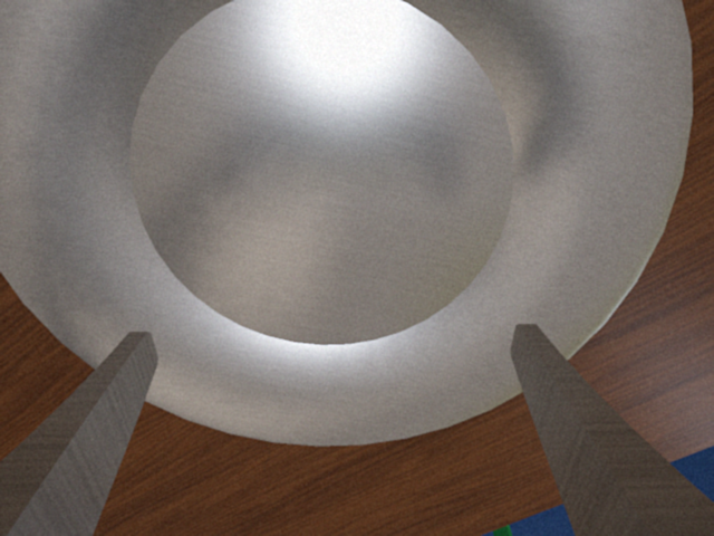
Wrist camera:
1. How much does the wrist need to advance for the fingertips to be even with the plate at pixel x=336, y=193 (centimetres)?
~5.8 cm
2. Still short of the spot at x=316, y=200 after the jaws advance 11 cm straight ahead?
Nope
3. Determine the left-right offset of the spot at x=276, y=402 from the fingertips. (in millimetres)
30 mm left
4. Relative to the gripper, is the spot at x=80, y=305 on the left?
Yep
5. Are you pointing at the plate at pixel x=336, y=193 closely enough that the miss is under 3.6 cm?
Yep
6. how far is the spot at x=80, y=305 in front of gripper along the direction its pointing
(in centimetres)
~4.9 cm
